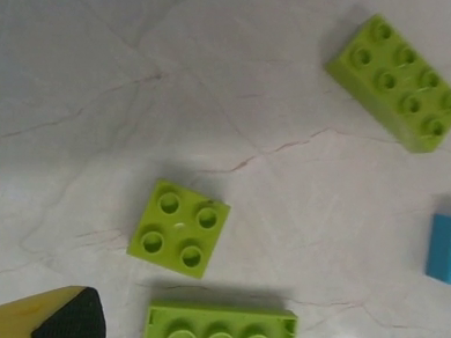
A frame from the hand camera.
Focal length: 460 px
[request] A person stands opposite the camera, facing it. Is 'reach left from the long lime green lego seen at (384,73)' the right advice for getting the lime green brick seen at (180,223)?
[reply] No.
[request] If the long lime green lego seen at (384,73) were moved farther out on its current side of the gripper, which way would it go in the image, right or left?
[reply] Right.
